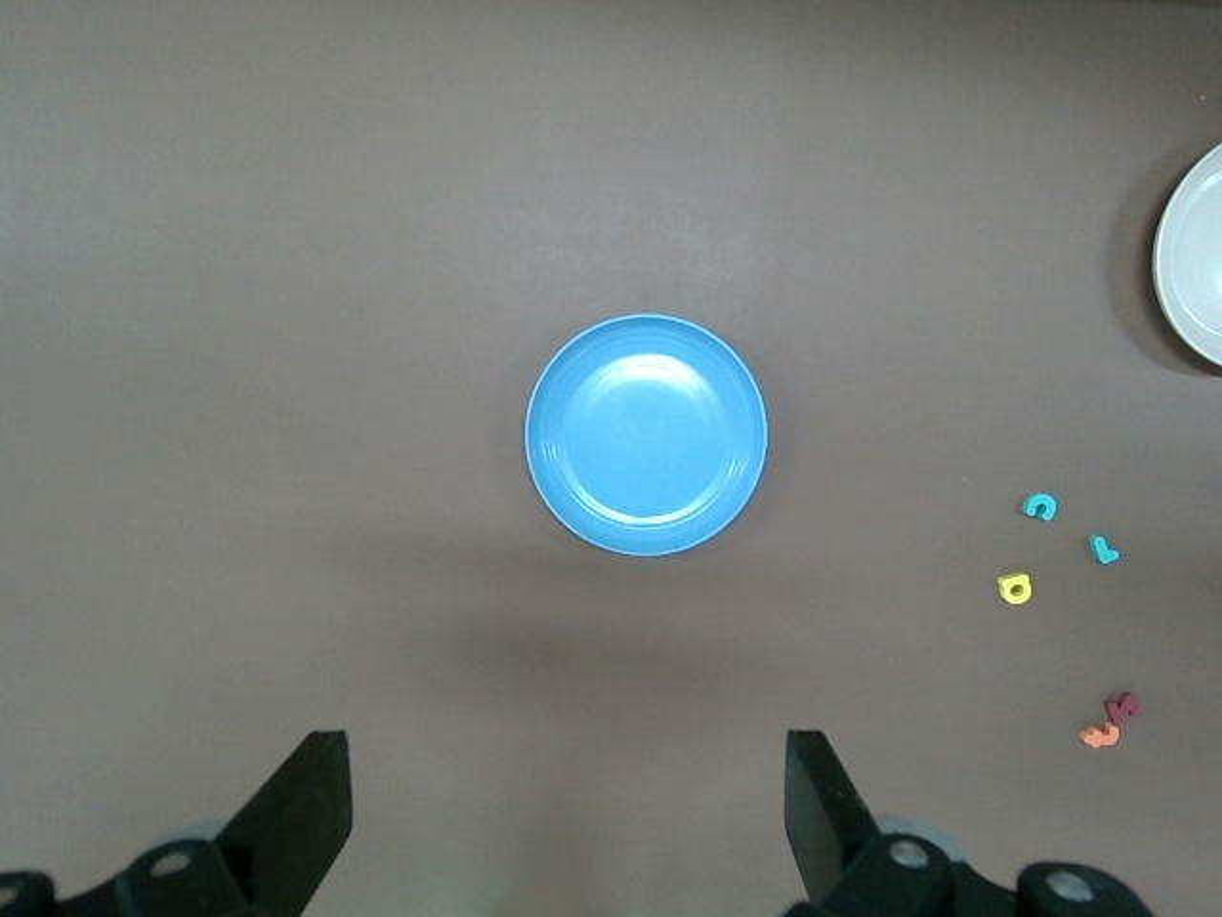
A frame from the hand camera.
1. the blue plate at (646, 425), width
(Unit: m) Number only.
0.196
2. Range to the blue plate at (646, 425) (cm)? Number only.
61.9
